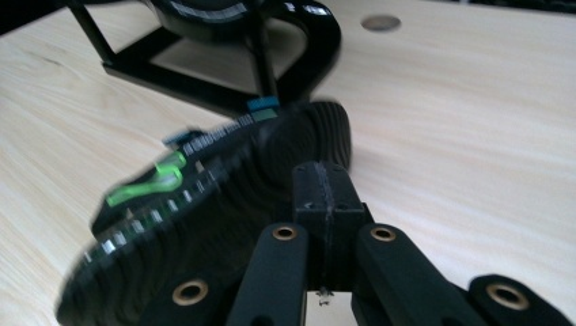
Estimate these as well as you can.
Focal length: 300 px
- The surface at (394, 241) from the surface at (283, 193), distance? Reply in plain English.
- In the real scene, the surface at (394, 241) and the surface at (283, 193) are separated by 3.0 inches, point to point.
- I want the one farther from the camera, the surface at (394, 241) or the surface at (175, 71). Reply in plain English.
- Between the surface at (394, 241) and the surface at (175, 71), the object deeper in the scene is the surface at (175, 71).
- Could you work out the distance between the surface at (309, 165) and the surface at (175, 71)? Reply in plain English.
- The 3D distance between the surface at (309, 165) and the surface at (175, 71) comes to 11.1 inches.
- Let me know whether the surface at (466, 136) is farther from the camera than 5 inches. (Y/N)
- Y
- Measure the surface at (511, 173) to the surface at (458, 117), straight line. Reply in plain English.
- A string stretched from the surface at (511, 173) to the surface at (458, 117) would measure 2.5 inches.
